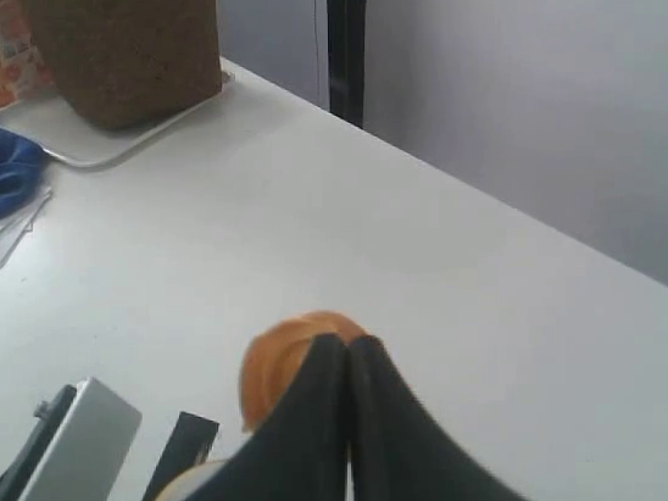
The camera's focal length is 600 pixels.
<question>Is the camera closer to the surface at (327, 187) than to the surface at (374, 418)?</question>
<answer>no</answer>
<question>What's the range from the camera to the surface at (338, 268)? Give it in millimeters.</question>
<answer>Roughly 534 millimetres from the viewpoint.</answer>
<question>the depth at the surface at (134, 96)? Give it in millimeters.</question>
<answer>I'd say 620 millimetres.</answer>
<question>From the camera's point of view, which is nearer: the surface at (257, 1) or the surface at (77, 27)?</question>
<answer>Closer: the surface at (77, 27)</answer>
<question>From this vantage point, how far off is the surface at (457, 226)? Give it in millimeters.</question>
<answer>583 millimetres, roughly.</answer>
